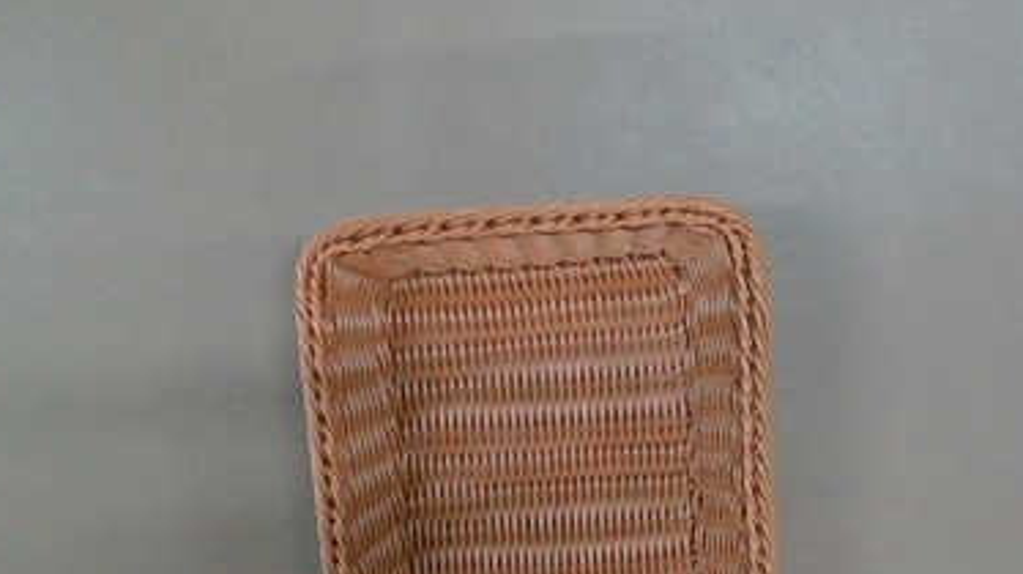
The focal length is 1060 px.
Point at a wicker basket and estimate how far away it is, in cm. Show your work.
Location: (540, 378)
Opposite edges: (322, 526), (770, 499)
Apparent span = sqrt((770 - 322)**2 + (526 - 499)**2) = 449 px
Actual span ~ 24.1 cm
Distance from the camera = focal length * actual span / apparent span = 1060 * 24.1 / 449 = 56.9 cm
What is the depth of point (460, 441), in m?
0.617
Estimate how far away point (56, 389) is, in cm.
61.4
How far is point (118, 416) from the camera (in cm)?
61.7
